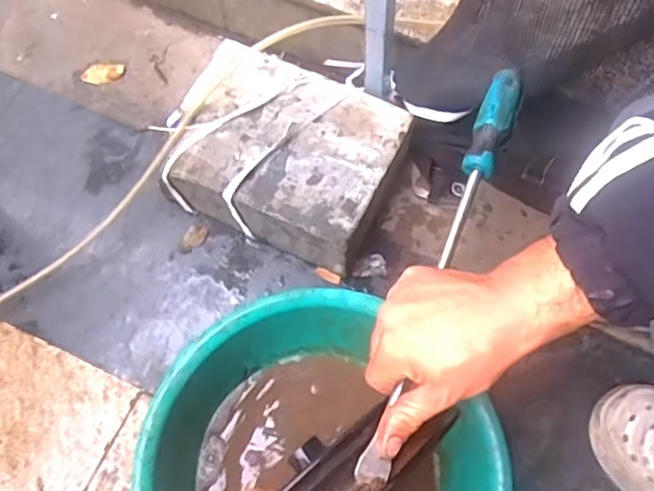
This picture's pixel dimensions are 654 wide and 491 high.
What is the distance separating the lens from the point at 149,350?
0.712m

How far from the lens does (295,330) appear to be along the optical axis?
25.43 inches

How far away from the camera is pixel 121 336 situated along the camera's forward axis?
71.5cm

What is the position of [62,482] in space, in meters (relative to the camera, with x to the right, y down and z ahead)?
(-0.294, 0.264, 0.658)

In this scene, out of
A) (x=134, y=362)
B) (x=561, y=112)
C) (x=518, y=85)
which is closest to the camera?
(x=518, y=85)

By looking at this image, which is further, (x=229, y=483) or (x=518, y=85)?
(x=229, y=483)

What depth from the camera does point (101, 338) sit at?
0.713 m

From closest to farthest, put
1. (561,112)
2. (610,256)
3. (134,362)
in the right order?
(610,256) < (561,112) < (134,362)

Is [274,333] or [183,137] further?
[183,137]

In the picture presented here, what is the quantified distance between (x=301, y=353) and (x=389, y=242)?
0.608 ft

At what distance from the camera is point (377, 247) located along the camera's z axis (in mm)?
762

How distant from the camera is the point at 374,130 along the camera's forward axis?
704 millimetres

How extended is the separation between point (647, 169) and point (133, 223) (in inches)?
24.08

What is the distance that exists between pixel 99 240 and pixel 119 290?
73mm

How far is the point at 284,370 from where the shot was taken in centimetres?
69.4

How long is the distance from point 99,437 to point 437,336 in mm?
467

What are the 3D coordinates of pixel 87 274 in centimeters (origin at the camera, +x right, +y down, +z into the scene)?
(-30.1, 3.7, 73.7)

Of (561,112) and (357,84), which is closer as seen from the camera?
(561,112)

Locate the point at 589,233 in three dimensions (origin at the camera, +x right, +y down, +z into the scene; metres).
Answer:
(0.162, -0.007, 0.362)

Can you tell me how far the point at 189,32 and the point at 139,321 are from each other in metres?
0.440

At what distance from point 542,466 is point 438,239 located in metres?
0.294

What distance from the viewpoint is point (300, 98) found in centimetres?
71.8

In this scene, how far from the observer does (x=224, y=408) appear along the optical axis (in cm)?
67.5
